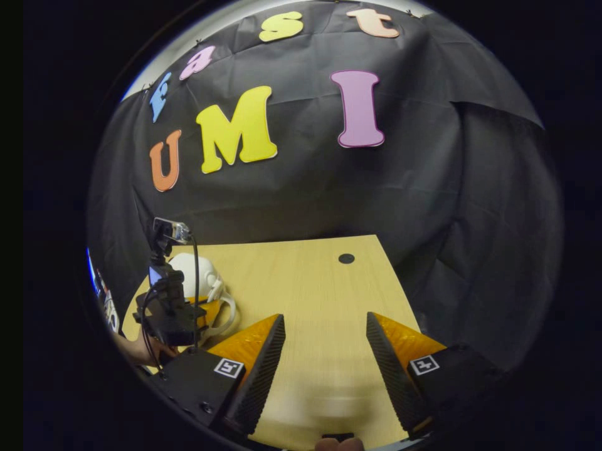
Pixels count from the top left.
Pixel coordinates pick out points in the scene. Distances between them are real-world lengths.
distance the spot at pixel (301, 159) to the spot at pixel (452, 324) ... 115.5 centimetres
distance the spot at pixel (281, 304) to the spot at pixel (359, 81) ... 82.0 centimetres
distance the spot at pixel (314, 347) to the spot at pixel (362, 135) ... 69.3 centimetres
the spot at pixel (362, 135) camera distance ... 56.9 centimetres
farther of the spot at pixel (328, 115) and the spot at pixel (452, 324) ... the spot at pixel (452, 324)
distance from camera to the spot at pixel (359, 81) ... 47.2 centimetres
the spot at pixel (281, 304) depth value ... 49.0 centimetres
